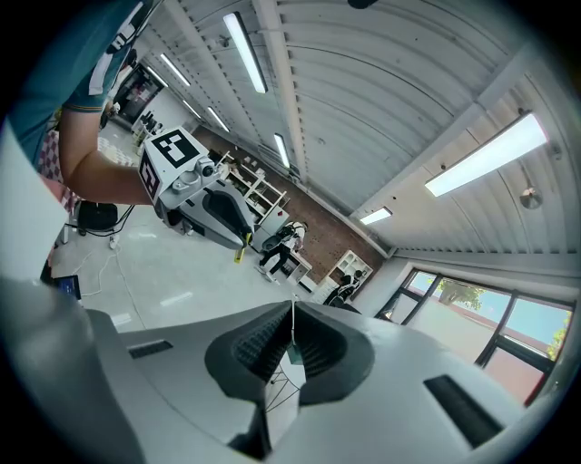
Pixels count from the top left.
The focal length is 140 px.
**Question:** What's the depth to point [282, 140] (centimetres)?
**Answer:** Maybe 250.0 cm.

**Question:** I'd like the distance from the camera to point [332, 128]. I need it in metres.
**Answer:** 1.800 m from the camera.

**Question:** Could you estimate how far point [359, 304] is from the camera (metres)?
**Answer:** About 3.773 m.

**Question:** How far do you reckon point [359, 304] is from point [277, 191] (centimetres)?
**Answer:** Best guess: 438.7 cm.

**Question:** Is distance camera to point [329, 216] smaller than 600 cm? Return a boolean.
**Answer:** true

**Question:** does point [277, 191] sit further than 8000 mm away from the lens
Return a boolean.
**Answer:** false

